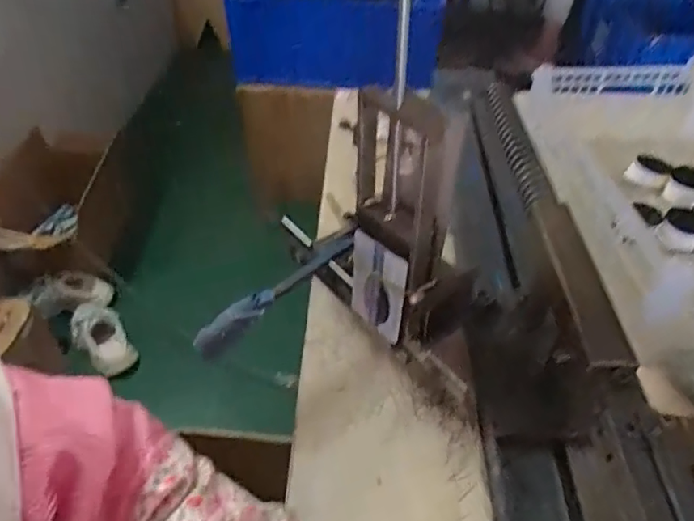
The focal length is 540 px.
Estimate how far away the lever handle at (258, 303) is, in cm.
48.5
